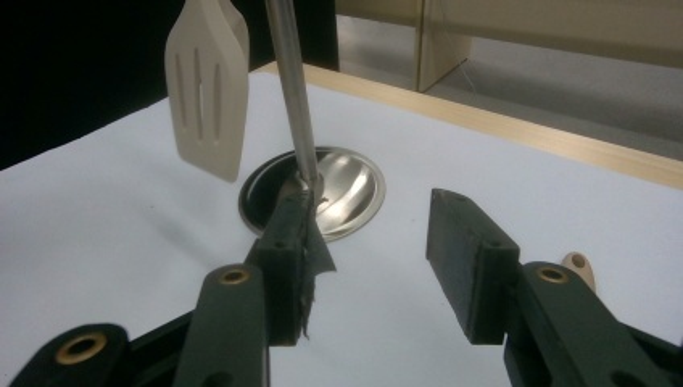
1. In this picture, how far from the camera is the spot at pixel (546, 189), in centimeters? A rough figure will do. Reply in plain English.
The spot at pixel (546, 189) sits 33 cm from the camera.
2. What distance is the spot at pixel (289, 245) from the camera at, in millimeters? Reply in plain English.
Looking through the camera, the spot at pixel (289, 245) is about 77 mm away.
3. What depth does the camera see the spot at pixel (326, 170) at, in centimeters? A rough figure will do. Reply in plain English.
The spot at pixel (326, 170) is at a depth of 37 cm.
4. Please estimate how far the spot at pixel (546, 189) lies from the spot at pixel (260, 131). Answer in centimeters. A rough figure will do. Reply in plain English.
The spot at pixel (546, 189) and the spot at pixel (260, 131) sit about 33 cm from each other.
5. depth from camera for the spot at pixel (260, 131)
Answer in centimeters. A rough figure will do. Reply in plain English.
In this image, the depth of the spot at pixel (260, 131) is roughly 44 cm.
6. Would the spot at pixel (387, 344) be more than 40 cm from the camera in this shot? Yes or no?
No.
